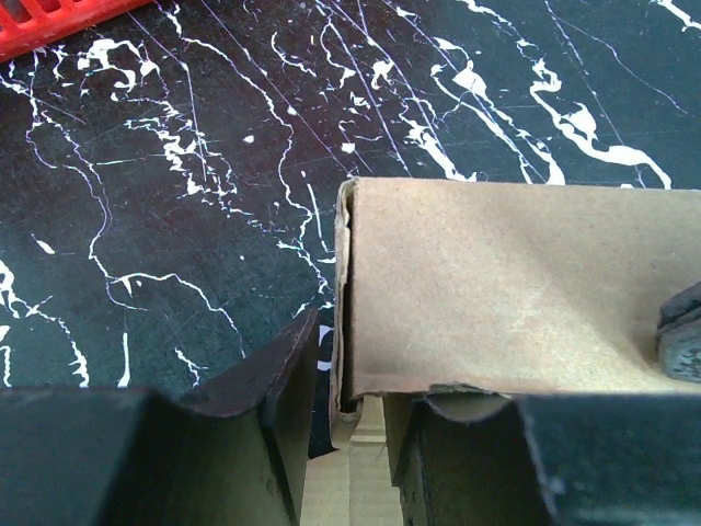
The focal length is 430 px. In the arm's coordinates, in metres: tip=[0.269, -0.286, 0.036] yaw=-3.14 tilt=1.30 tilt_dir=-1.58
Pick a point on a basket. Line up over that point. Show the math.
Basket: at (33, 24)
Going straight down, the gripper lands at: (346, 322)
Error right in the picture: about -0.156 m
Error up in the picture: about 0.149 m
Picture right, in the arm's axes = (cos(yaw), sin(yaw)) = (cos(-3.14), sin(-3.14)) = (-1.000, -0.002)
Picture up, in the arm's axes = (-sin(yaw), cos(yaw)) = (0.002, -1.000)
Move = error right * picture right + error up * picture up = -0.156 * (-1.000, -0.002) + 0.149 * (0.002, -1.000) = (0.156, -0.149) m
New position = tip + move = (0.269, -0.286) + (0.156, -0.149) = (0.425, -0.435) m
Distance to move = sqrt(0.156^2 + (-0.149)^2) = 0.216 m
Lined up before the move (within 0.02 m)? 0.216 >= 0.02, so no
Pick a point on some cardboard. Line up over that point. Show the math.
Cardboard: at (505, 289)
Going straight down, the gripper lands at: (346, 322)
Error right in the picture: about 0.031 m
Error up in the picture: about -0.012 m, after correcting for the viewing angle (in raw pixels, the point is above the landing spot)
Picture right, in the arm's axes = (cos(yaw), sin(yaw)) = (cos(-3.14), sin(-3.14)) = (-1.000, -0.002)
Picture up, in the arm's axes = (-sin(yaw), cos(yaw)) = (0.002, -1.000)
Move = error right * picture right + error up * picture up = 0.031 * (-1.000, -0.002) + (-0.012) * (0.002, -1.000) = (-0.031, 0.012) m
New position = tip + move = (0.269, -0.286) + (-0.031, 0.012) = (0.238, -0.274) m
Distance to move = sqrt((-0.031)^2 + 0.012^2) = 0.033 m
Lined up before the move (within 0.02 m)? 0.033 >= 0.02, so no
